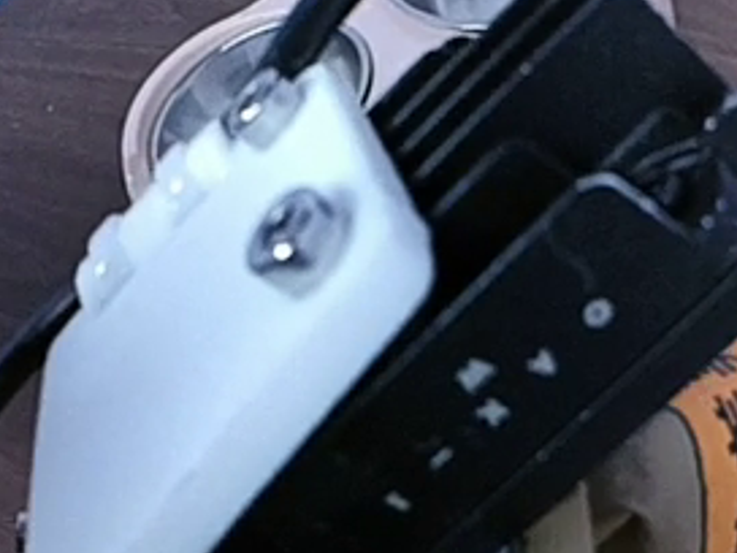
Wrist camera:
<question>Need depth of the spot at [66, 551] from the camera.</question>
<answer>6.4 centimetres.</answer>
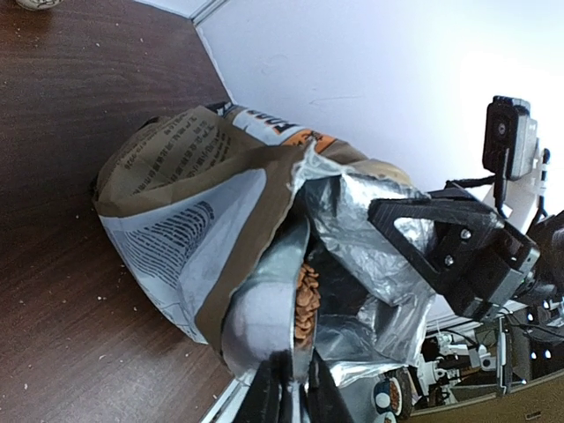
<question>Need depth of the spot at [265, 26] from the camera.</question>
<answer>62.5 centimetres.</answer>
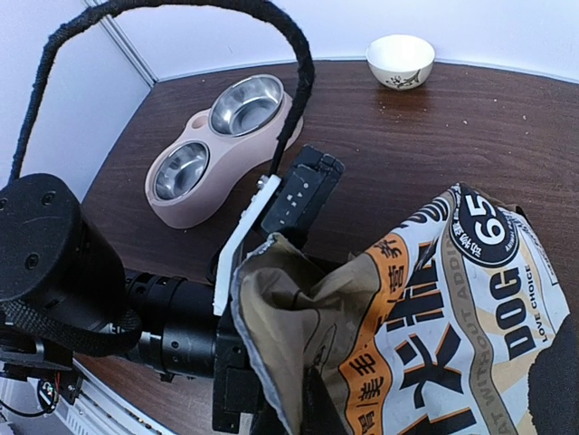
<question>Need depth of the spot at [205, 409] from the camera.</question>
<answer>32.8 centimetres.</answer>
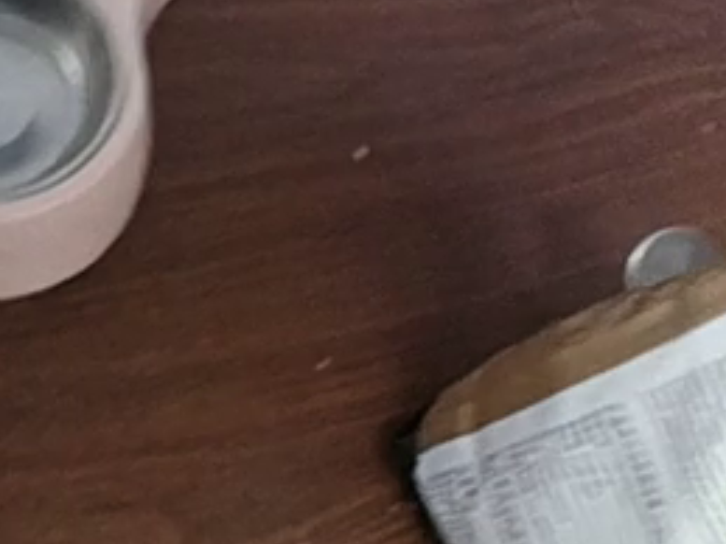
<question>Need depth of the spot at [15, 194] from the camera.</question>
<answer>33.3 centimetres.</answer>
